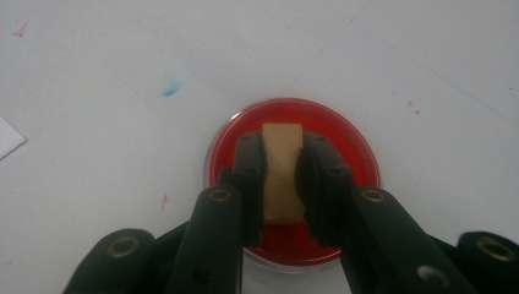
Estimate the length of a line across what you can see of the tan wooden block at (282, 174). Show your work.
True span ≈ 3.7 cm
Edge pixels: (282, 124), (283, 224)
Span in the image = √((283 - 282)² + (224 - 124)²) = 100 px
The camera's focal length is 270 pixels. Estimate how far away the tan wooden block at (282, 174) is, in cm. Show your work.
Depth = focal length · true span / span in the image = 270 · 3.7 / 100 = 10.0 cm
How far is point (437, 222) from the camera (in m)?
0.129
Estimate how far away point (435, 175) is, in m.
0.139
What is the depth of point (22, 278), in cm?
10.6
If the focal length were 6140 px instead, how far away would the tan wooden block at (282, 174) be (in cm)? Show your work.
Depth = focal length · true span / span in the image = 6140 · 3.7 / 100 = 227.2 cm
